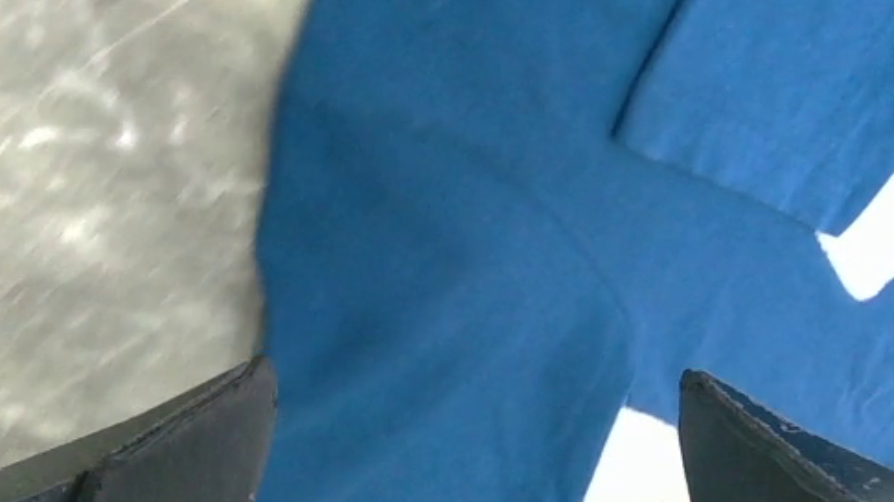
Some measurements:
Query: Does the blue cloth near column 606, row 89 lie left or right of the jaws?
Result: right
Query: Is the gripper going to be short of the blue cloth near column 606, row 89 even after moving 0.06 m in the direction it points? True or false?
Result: true
